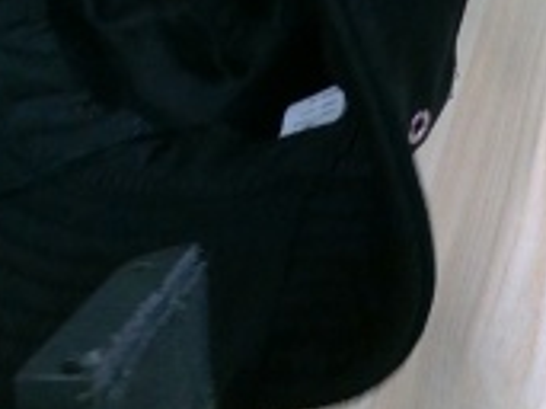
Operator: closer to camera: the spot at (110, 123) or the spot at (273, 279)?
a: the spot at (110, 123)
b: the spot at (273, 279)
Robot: b
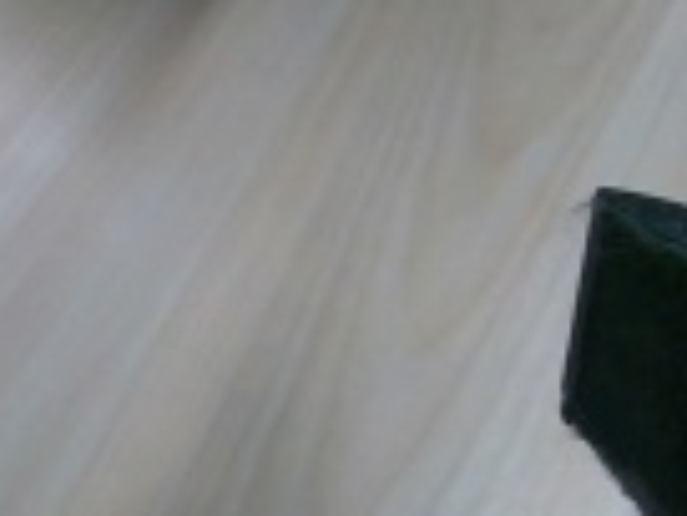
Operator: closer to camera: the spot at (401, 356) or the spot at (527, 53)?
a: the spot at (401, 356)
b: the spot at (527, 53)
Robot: a
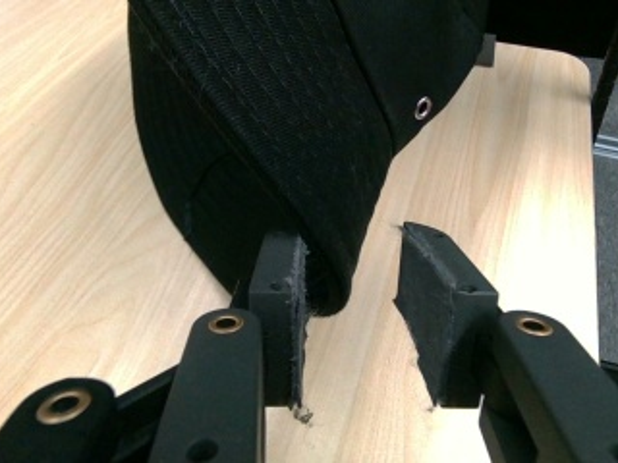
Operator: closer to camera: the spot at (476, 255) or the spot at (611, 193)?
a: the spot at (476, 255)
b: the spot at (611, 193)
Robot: a
